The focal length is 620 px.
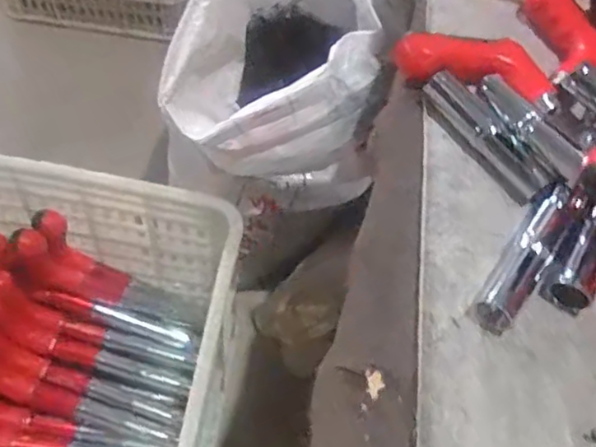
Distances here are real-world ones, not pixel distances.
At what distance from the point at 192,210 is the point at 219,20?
0.812ft

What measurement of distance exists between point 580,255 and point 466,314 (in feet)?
0.302

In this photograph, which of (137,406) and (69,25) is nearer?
(137,406)

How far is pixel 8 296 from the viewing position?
2.768 ft

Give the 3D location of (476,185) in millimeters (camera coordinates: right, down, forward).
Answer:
(139, -30, 483)

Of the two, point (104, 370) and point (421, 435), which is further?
point (104, 370)

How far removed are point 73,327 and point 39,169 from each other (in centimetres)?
24.4

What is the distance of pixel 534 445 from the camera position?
38.1 cm

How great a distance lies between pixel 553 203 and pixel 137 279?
2.176 feet

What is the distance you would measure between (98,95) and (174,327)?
83.2 centimetres

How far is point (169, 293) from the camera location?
98.1 centimetres

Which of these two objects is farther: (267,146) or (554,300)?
(267,146)

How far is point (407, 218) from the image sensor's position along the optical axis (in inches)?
17.70

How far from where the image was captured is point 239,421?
3.299 ft

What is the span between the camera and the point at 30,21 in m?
1.400

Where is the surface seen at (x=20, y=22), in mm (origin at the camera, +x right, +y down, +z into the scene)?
(-635, -460, 1411)

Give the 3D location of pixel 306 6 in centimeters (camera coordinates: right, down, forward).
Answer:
(1.4, -35.5, 99.7)

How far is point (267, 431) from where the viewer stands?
0.998 meters

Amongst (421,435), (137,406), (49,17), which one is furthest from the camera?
(49,17)

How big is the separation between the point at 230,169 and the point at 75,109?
3.225 feet

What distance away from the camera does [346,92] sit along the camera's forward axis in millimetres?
705

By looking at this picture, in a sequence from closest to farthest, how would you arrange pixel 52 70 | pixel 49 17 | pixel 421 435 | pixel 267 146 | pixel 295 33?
pixel 421 435
pixel 267 146
pixel 295 33
pixel 49 17
pixel 52 70

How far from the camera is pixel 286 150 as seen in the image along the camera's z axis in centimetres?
74.5
